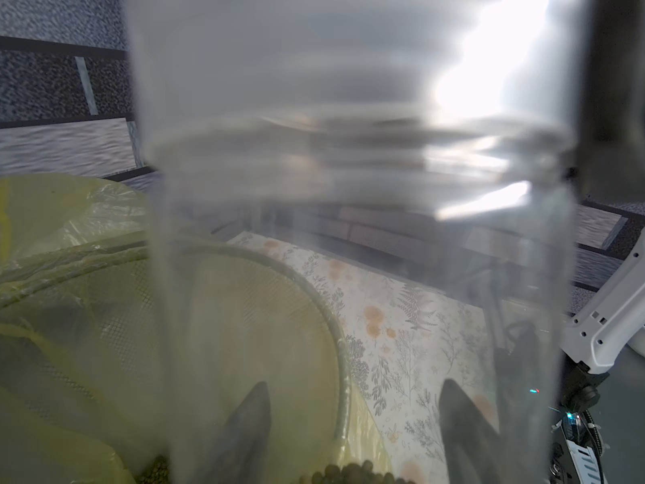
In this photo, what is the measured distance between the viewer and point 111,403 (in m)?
0.246

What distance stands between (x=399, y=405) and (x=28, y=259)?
44.5 cm

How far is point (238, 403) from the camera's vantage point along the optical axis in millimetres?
254

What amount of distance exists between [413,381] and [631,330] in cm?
29.3

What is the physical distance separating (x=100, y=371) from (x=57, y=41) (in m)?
0.417

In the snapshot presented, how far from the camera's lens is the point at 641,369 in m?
0.519

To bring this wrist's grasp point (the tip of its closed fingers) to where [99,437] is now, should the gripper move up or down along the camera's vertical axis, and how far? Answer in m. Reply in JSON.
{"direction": "down", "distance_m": 0.096}

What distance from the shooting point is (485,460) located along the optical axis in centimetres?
6.0

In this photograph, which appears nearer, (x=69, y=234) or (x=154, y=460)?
(x=69, y=234)

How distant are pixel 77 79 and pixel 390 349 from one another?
0.594m

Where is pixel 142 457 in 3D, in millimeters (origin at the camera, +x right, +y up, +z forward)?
(-171, -194, 283)

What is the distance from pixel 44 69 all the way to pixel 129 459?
0.454m

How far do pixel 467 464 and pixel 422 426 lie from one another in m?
0.397

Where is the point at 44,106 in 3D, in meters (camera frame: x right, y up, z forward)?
(-0.367, 0.169, 0.404)

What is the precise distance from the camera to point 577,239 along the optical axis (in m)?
0.585

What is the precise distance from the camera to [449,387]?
33.3 centimetres

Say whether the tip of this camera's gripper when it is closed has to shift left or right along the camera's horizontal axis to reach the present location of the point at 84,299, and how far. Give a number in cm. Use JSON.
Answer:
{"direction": "left", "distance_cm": 18.3}

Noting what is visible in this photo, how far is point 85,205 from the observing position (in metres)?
0.209

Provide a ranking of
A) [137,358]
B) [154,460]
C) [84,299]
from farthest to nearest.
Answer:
1. [154,460]
2. [137,358]
3. [84,299]

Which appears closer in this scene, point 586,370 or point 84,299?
point 84,299

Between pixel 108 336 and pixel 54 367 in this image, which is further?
pixel 108 336

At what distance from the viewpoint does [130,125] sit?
0.512 meters

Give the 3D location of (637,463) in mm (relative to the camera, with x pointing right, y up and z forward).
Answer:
(502, -331, 381)

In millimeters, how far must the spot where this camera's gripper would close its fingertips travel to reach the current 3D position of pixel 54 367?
223

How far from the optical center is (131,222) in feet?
0.768

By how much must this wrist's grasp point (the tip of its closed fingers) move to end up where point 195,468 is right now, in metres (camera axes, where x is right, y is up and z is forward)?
(-0.139, -0.167, 0.200)

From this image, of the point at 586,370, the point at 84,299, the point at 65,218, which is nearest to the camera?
the point at 65,218
